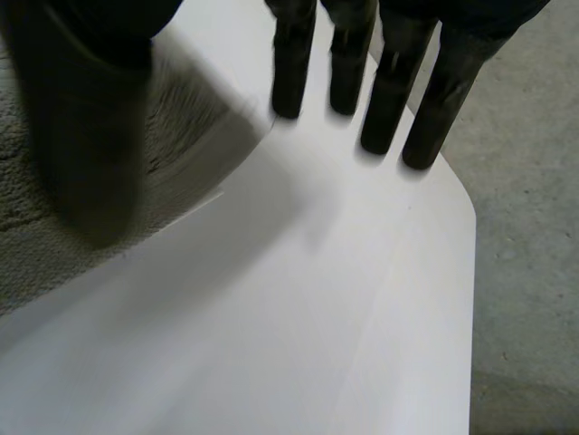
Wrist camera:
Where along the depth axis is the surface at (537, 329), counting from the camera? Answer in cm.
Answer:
60.9
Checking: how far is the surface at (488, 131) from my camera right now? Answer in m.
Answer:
0.496
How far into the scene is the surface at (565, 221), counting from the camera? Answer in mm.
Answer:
506
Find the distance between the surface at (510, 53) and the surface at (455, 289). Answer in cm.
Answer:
30.8
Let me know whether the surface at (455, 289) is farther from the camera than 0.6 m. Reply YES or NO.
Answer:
NO
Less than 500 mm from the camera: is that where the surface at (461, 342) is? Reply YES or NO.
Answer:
YES
